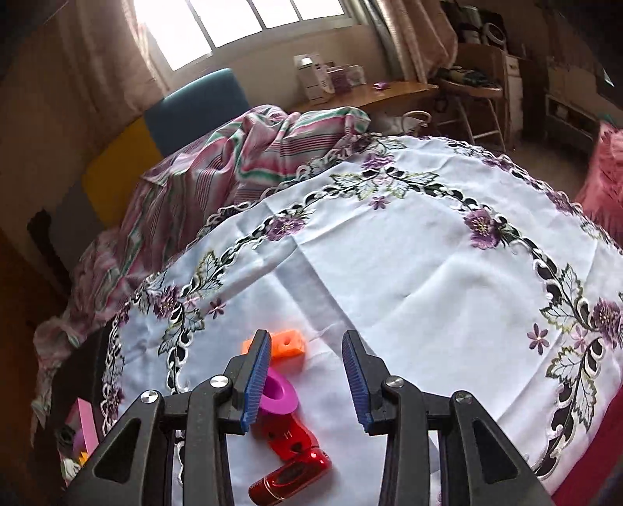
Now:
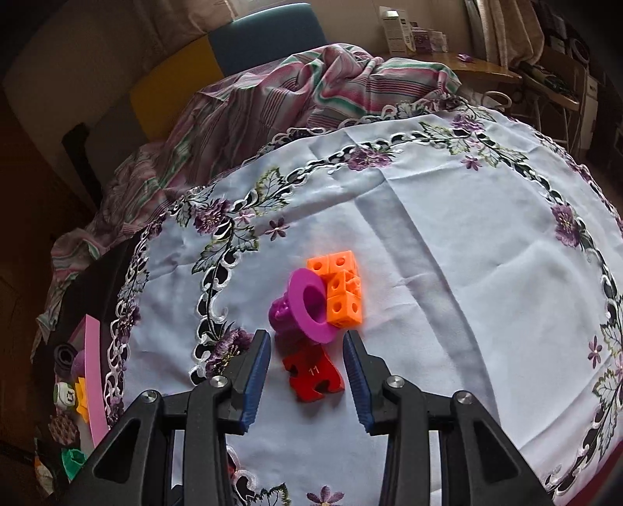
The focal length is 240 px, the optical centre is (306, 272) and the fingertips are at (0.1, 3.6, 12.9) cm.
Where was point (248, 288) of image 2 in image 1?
[202, 362]
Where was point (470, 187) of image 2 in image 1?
[377, 227]
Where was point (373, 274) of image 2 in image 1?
[293, 333]
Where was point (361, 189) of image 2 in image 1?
[278, 259]
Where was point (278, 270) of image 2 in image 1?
[222, 344]
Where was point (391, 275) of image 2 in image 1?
[308, 331]
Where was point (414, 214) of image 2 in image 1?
[323, 271]
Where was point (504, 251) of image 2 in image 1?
[412, 280]
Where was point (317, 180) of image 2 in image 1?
[244, 257]
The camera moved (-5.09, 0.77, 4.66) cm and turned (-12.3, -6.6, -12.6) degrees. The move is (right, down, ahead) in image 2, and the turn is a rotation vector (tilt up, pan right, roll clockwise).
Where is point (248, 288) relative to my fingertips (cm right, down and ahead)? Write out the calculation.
Same point in image 1: (202, 362)
Lens distortion: too large to triangulate
Depth ≈ 23.4 cm
Right of the camera = (x − centre x) × depth / focal length = (248 − 306) × 23.4 / 240 = -5.7 cm
Down from the camera = (y − centre y) × depth / focal length = (288 − 272) × 23.4 / 240 = 1.6 cm
Offset = (right, down, depth) − fingertips = (-5.7, 1.6, 23.4) − (0.1, 3.6, 12.9) = (-5.8, -2.0, 10.5) cm
Would closing now pinch that exact spot? no
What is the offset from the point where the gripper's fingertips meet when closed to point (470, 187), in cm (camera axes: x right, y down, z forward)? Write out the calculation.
Same point in image 1: (377, 227)
Lens distortion: too large to triangulate
Depth ≈ 21.3 cm
Right of the camera ≈ 18.7 cm
Down from the camera ≈ -9.7 cm
Offset = (right, down, depth) − fingertips = (18.7, -9.7, 21.3) − (0.1, 3.6, 12.9) = (18.6, -13.3, 8.4) cm
Would closing now pinch that exact spot? no
